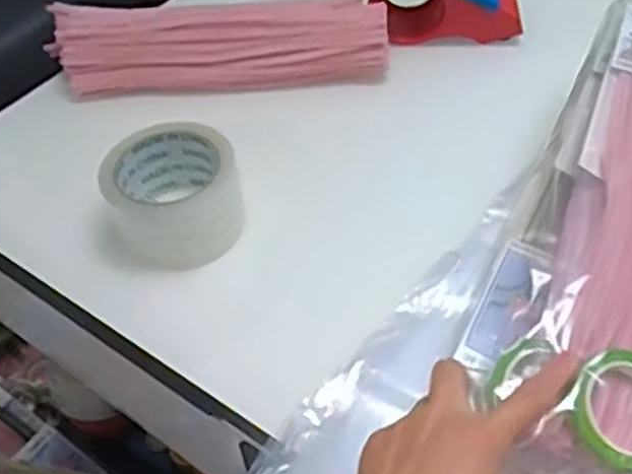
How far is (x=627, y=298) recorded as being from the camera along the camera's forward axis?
0.447 meters

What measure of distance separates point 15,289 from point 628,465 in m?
0.873

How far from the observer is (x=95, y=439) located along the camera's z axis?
1008 mm

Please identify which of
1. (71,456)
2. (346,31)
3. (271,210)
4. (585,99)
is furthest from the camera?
(71,456)

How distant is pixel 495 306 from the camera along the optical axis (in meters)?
0.486

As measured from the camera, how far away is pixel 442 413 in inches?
15.33

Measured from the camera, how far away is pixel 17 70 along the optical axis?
1.216 metres

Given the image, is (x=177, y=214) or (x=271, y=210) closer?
(x=177, y=214)

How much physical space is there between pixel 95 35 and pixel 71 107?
0.248 ft

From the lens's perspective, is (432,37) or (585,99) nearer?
(585,99)

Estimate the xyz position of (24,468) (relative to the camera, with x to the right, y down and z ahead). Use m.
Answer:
(-0.359, 0.285, 0.982)

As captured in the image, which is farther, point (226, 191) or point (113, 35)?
point (113, 35)

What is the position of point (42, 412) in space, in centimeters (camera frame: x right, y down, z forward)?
(-38.0, 24.4, 110.6)

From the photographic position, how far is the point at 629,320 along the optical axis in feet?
1.444

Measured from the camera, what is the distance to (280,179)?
0.900 metres

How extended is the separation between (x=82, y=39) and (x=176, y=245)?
0.287m

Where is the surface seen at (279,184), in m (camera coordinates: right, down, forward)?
(-0.041, -0.060, 0.899)

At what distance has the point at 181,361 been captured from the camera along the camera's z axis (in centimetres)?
91.9

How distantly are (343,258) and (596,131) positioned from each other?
46.5 centimetres

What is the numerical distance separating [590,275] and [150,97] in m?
0.492

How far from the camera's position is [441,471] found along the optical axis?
36.8 centimetres

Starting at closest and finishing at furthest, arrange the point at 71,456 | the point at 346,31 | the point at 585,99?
the point at 585,99 < the point at 346,31 < the point at 71,456

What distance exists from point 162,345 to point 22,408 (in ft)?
0.989
